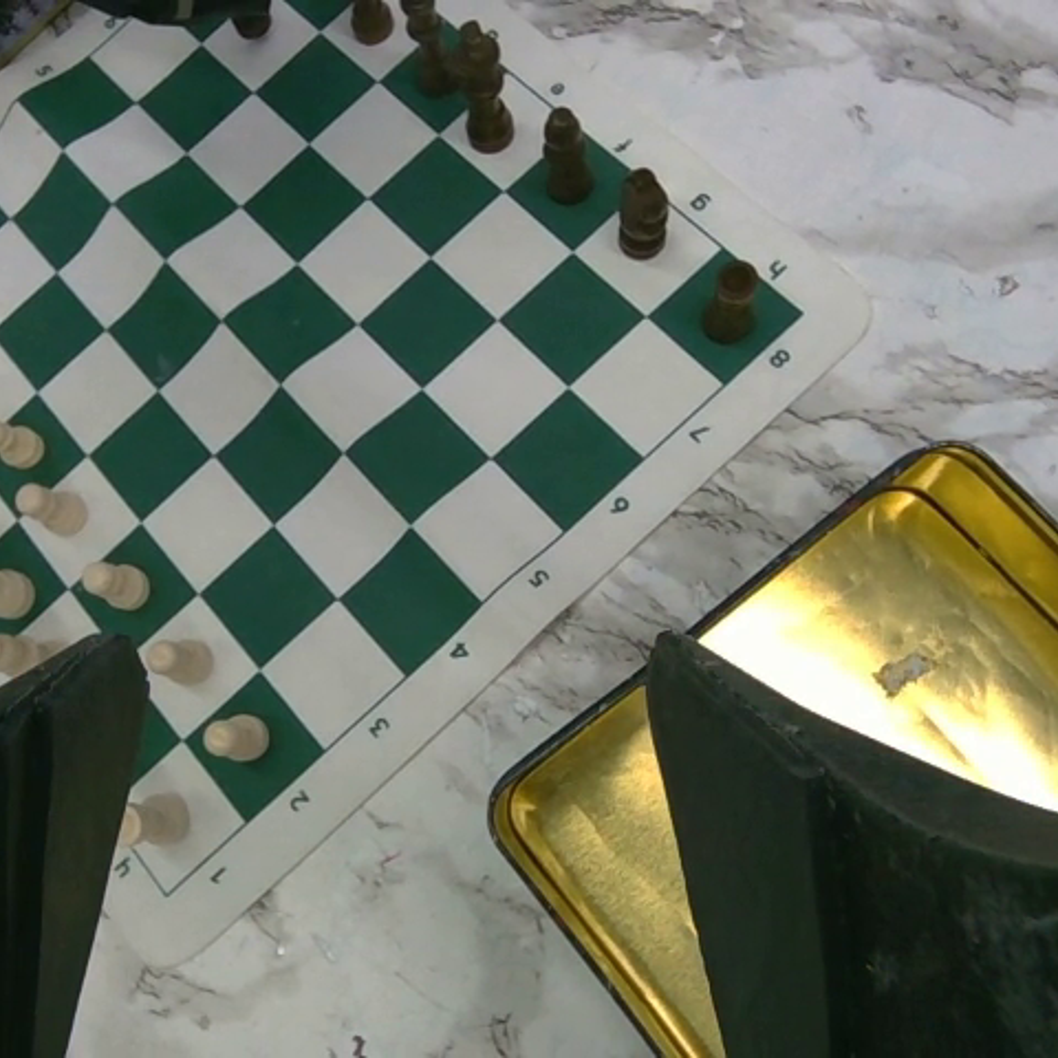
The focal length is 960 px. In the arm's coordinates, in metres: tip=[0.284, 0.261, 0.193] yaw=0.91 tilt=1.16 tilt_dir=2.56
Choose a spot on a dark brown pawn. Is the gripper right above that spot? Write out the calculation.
Dark brown pawn: pixel (642, 197)
Where the gripper would land: (512, 737)
Offset right in the picture ~ 0.053 m
Offset up in the picture ~ 0.168 m
Picture right, in the arm's axes = (cos(yaw), sin(yaw)) = (cos(0.91), sin(0.91)) = (0.614, 0.790)
Picture up, in the arm's axes = (-sin(yaw), cos(yaw)) = (-0.790, 0.614)
Move = offset right * picture right + offset up * picture up = 0.053 * (0.614, 0.790) + 0.168 * (-0.790, 0.614) = (-0.100, 0.145) m
Goal = tip + move = (0.284, 0.261) + (-0.100, 0.145) = (0.184, 0.406) m
Distance to move = sqrt((-0.100)**2 + 0.145**2) = 0.176 m
Lined up (within 0.02 m)? 0.176 >= 0.02, so no
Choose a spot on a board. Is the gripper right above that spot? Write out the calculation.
Board: pixel (375, 402)
Where the gripper would land: (512, 737)
Offset right in the picture ~ -0.045 m
Offset up in the picture ~ 0.120 m
Picture right, in the arm's axes = (cos(yaw), sin(yaw)) = (cos(0.91), sin(0.91)) = (0.614, 0.790)
Picture up, in the arm's axes = (-sin(yaw), cos(yaw)) = (-0.790, 0.614)
Move = offset right * picture right + offset up * picture up = -0.045 * (0.614, 0.790) + 0.120 * (-0.790, 0.614) = (-0.122, 0.038) m
Goal = tip + move = (0.284, 0.261) + (-0.122, 0.038) = (0.162, 0.299) m
Distance to move = sqrt((-0.122)**2 + 0.038**2) = 0.128 m
Lined up (within 0.02 m)? 0.128 >= 0.02, so no
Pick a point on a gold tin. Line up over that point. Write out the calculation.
Gold tin: pixel (935, 622)
Where the gripper would land: (512, 737)
Offset right in the picture ~ 0.133 m
Offset up in the picture ~ 0.031 m
Picture right, in the arm's axes = (cos(yaw), sin(yaw)) = (cos(0.91), sin(0.91)) = (0.614, 0.790)
Picture up, in the arm's axes = (-sin(yaw), cos(yaw)) = (-0.790, 0.614)
Move = offset right * picture right + offset up * picture up = 0.133 * (0.614, 0.790) + 0.031 * (-0.790, 0.614) = (0.057, 0.124) m
Goal = tip + move = (0.284, 0.261) + (0.057, 0.124) = (0.341, 0.385) m
Distance to move = sqrt(0.057**2 + 0.124**2) = 0.136 m
Lined up to begin with (within 0.02 m)? 0.136 >= 0.02, so no
